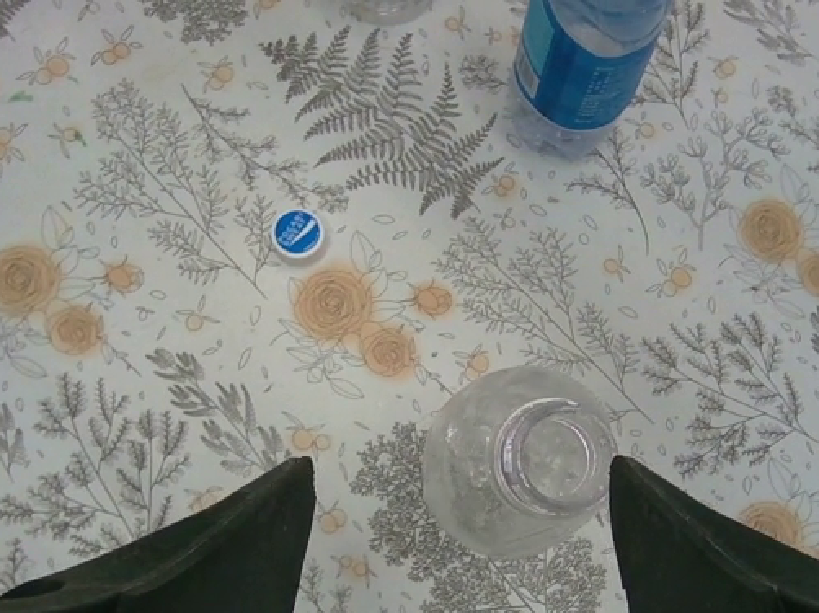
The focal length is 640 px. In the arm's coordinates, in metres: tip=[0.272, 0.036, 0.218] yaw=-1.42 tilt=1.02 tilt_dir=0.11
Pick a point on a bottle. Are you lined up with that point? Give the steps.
Bottle: at (586, 46)
Where the gripper would land, going straight down: (434, 482)
Error right in the image ≈ 0.062 m
Error up in the image ≈ 0.193 m
Image right, in the arm's axes = (cos(yaw), sin(yaw)) = (cos(-1.42), sin(-1.42)) = (0.150, -0.989)
Image up, in the arm's axes = (-sin(yaw), cos(yaw)) = (0.989, 0.150)
Move = error right · image right + error up · image up = 0.062 · (0.150, -0.989) + 0.193 · (0.989, 0.150) = (0.200, -0.032) m
Goal = tip + move = (0.272, 0.036) + (0.200, -0.032) = (0.472, 0.004) m
Length of the move = √(0.200² + (-0.032)²) = 0.203 m
Lined up (within 0.02 m)? 0.203 ≥ 0.02, so no
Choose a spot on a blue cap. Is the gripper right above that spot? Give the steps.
Blue cap: at (299, 237)
Where the gripper would land, going straight down: (434, 482)
Error right in the image ≈ -0.077 m
Error up in the image ≈ 0.132 m
Image right, in the arm's axes = (cos(yaw), sin(yaw)) = (cos(-1.42), sin(-1.42)) = (0.150, -0.989)
Image up, in the arm's axes = (-sin(yaw), cos(yaw)) = (0.989, 0.150)
Move = error right · image right + error up · image up = -0.077 · (0.150, -0.989) + 0.132 · (0.989, 0.150) = (0.119, 0.096) m
Goal = tip + move = (0.272, 0.036) + (0.119, 0.096) = (0.391, 0.132) m
Length of the move = √(0.119² + 0.096²) = 0.153 m
Lined up (within 0.02 m)? 0.153 ≥ 0.02, so no
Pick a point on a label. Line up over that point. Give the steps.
Label: at (575, 87)
Where the gripper would land, going straight down: (434, 482)
Error right in the image ≈ 0.062 m
Error up in the image ≈ 0.190 m
Image right, in the arm's axes = (cos(yaw), sin(yaw)) = (cos(-1.42), sin(-1.42)) = (0.150, -0.989)
Image up, in the arm's axes = (-sin(yaw), cos(yaw)) = (0.989, 0.150)
Move = error right · image right + error up · image up = 0.062 · (0.150, -0.989) + 0.190 · (0.989, 0.150) = (0.197, -0.033) m
Goal = tip + move = (0.272, 0.036) + (0.197, -0.033) = (0.469, 0.003) m
Length of the move = √(0.197² + (-0.033)²) = 0.200 m
Lined up before moving (within 0.02 m)? 0.200 ≥ 0.02, so no
